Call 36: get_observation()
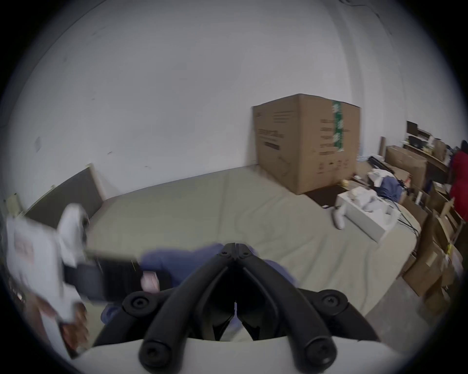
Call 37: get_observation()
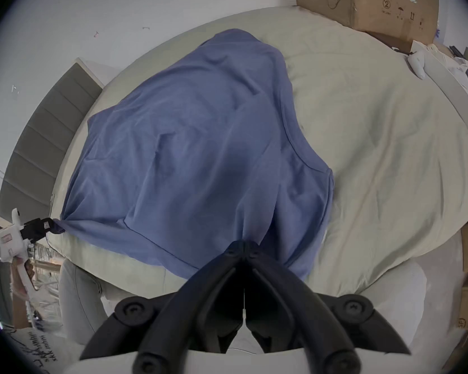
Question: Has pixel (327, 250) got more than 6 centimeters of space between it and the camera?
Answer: yes

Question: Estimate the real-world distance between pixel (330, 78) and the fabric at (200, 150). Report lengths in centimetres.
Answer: 23.3 centimeters

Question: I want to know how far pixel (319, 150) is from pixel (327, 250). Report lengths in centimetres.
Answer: 10.2 centimeters

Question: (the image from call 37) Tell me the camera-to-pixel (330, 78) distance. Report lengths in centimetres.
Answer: 18.0 centimeters

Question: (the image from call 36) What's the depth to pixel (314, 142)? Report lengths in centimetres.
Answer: 56.4 centimeters

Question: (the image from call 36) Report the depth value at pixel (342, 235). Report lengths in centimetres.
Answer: 38.2 centimeters

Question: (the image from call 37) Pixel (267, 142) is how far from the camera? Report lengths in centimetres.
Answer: 17.7 centimeters

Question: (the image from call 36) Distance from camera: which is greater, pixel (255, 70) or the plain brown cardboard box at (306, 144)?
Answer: pixel (255, 70)

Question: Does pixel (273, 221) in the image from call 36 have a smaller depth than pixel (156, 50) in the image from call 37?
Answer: yes

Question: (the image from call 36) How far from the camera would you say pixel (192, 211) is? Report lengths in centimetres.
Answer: 65.3 centimeters

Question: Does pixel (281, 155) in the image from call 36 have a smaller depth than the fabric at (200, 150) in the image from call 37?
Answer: no

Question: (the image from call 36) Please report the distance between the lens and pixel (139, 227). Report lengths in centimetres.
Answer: 56.2 centimeters

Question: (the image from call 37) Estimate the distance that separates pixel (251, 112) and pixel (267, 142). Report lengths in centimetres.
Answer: 5.3 centimeters

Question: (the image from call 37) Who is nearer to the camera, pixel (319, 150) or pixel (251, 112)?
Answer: pixel (319, 150)

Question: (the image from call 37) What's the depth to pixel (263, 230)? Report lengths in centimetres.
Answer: 14.3 centimeters

